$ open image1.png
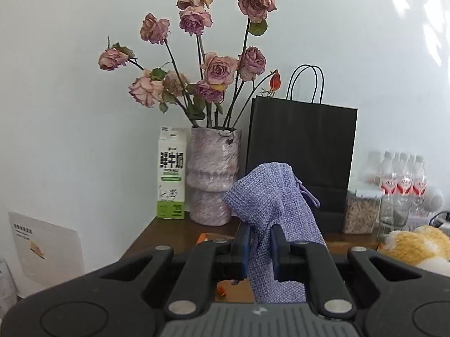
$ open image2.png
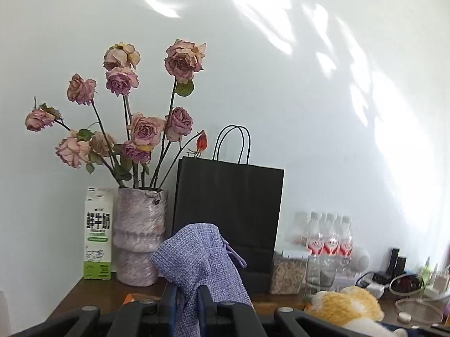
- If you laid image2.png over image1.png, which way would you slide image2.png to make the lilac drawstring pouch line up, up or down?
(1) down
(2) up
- 2
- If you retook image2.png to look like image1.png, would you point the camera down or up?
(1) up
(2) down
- 2
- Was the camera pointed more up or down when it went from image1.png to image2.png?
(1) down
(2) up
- 2
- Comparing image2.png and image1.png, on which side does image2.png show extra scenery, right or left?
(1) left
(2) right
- 2
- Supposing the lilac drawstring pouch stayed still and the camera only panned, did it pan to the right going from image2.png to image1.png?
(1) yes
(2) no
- 2
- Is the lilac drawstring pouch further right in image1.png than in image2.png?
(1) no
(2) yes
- 2
